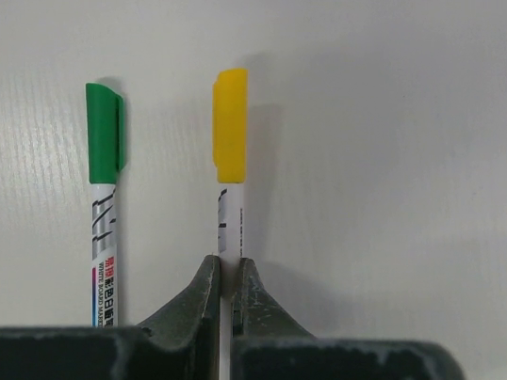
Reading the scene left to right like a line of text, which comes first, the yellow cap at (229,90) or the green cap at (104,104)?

The green cap.

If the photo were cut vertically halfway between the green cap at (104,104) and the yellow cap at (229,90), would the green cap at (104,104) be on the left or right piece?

Left.

